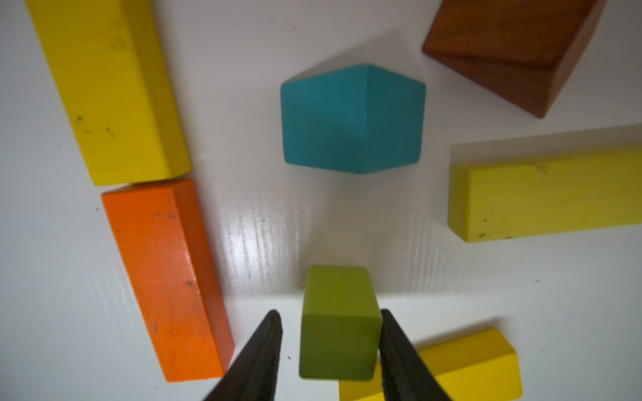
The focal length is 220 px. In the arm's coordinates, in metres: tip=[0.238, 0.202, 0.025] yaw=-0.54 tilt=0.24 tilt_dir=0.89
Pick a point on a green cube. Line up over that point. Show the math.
Green cube: pixel (342, 319)
Spot straight below the gripper: (327, 324)
Gap right in the picture ≈ 0.005 m
Gap up in the picture ≈ 0.011 m
Picture right, in the arm's axes = (cos(yaw), sin(yaw)) = (cos(-0.54), sin(-0.54)) = (0.858, -0.514)
Picture up, in the arm's axes = (-sin(yaw), cos(yaw)) = (0.514, 0.858)
Move = gap right × picture right + gap up × picture up = 0.005 × (0.858, -0.514) + 0.011 × (0.514, 0.858) = (0.010, 0.007) m
Target = tip + move = (0.238, 0.202) + (0.010, 0.007) = (0.248, 0.209) m
Length of the move = √(0.010² + 0.007²) = 0.012 m
Lined up to begin with (within 0.02 m)? 0.012 < 0.02, so yes
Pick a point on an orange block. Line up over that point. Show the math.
Orange block: pixel (152, 212)
Spot straight below the gripper: (327, 324)
Gap right in the picture ≈ -0.070 m
Gap up in the picture ≈ 0.044 m
Picture right, in the arm's axes = (cos(yaw), sin(yaw)) = (cos(-0.54), sin(-0.54)) = (0.858, -0.514)
Picture up, in the arm's axes = (-sin(yaw), cos(yaw)) = (0.514, 0.858)
Move = gap right × picture right + gap up × picture up = -0.070 × (0.858, -0.514) + 0.044 × (0.514, 0.858) = (-0.037, 0.074) m
Target = tip + move = (0.238, 0.202) + (-0.037, 0.074) = (0.201, 0.276) m
Length of the move = √((-0.037)² + 0.074²) = 0.083 m
Lined up to begin with (within 0.02 m)? 0.083 ≥ 0.02, so no
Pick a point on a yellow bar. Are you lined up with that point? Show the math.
Yellow bar: pixel (99, 39)
Spot straight below the gripper: (327, 324)
Gap right in the picture ≈ -0.079 m
Gap up in the picture ≈ 0.102 m
Picture right, in the arm's axes = (cos(yaw), sin(yaw)) = (cos(-0.54), sin(-0.54)) = (0.858, -0.514)
Picture up, in the arm's axes = (-sin(yaw), cos(yaw)) = (0.514, 0.858)
Move = gap right × picture right + gap up × picture up = -0.079 × (0.858, -0.514) + 0.102 × (0.514, 0.858) = (-0.015, 0.128) m
Target = tip + move = (0.238, 0.202) + (-0.015, 0.128) = (0.223, 0.330) m
Length of the move = √((-0.015)² + 0.128²) = 0.129 m
Lined up (within 0.02 m)? 0.129 ≥ 0.02, so no
